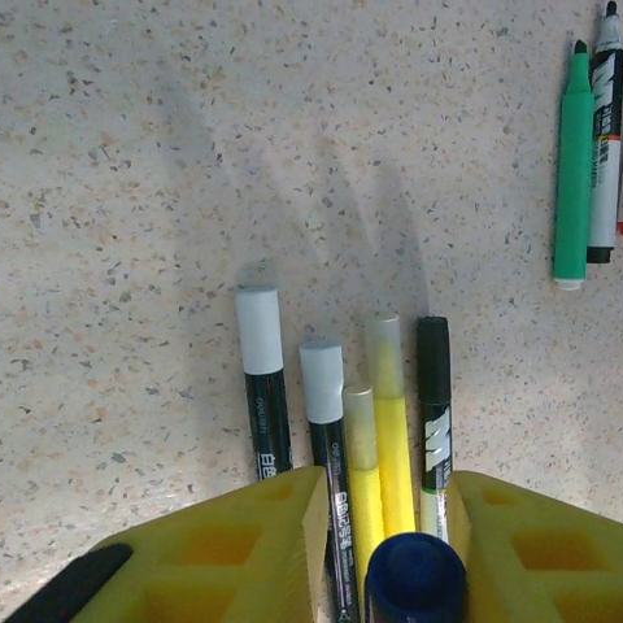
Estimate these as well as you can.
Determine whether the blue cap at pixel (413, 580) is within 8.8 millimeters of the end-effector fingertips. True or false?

false

